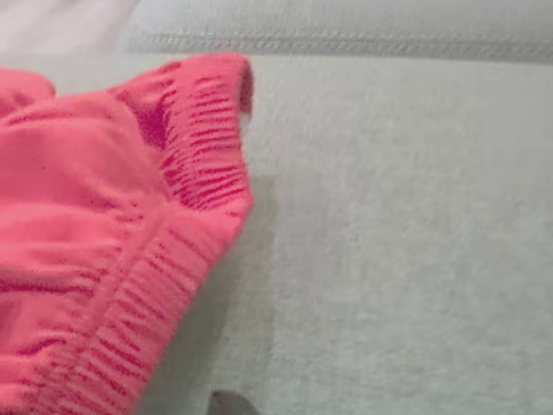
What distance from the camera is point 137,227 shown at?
5.29 inches

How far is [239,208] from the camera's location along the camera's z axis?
0.176 metres

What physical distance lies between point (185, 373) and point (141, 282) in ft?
0.139

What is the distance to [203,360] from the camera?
163 mm

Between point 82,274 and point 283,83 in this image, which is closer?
point 82,274

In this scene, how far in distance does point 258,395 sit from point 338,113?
162 millimetres

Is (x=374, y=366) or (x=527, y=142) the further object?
(x=527, y=142)

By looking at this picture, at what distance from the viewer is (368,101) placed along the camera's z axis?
12.10 inches

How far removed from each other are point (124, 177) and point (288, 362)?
6.1 cm

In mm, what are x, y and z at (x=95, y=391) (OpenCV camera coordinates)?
(-30, 31, 109)

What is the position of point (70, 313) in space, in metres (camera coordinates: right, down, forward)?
(-0.036, 0.018, 0.114)

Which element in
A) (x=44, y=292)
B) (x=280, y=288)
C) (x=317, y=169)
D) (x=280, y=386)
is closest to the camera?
(x=44, y=292)

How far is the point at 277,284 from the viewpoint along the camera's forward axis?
7.49 inches

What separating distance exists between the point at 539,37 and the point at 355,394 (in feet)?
1.432

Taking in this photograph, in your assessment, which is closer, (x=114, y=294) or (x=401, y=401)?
(x=114, y=294)

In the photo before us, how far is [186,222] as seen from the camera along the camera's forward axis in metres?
0.145

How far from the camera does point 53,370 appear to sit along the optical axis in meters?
0.106

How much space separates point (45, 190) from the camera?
139 mm

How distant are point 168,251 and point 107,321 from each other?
24mm

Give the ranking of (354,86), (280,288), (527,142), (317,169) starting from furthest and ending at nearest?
(354,86), (527,142), (317,169), (280,288)

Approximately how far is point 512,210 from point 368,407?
98mm

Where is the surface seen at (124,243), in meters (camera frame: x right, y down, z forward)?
(-0.029, 0.006, 0.130)

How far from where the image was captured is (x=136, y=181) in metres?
0.148
